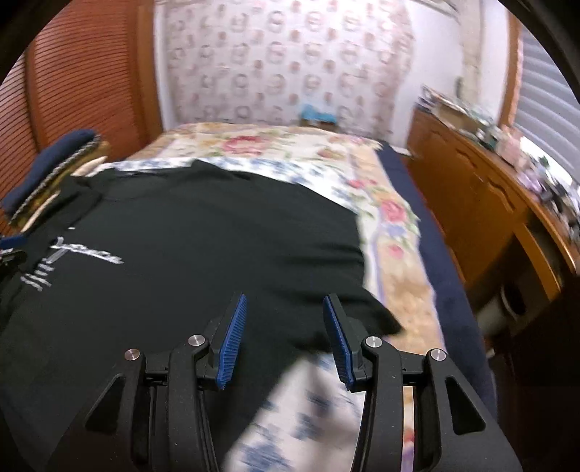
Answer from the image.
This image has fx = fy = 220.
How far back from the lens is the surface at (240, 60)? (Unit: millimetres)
About 1467 millimetres.
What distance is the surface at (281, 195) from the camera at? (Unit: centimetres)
It's about 25.3 centimetres away.
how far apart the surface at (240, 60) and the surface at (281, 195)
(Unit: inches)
They're about 78.4 inches apart.
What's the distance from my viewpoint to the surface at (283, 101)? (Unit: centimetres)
I'd estimate 172.6 centimetres.
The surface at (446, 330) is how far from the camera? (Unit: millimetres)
Roughly 388 millimetres from the viewpoint.
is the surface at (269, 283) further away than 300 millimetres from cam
Nope
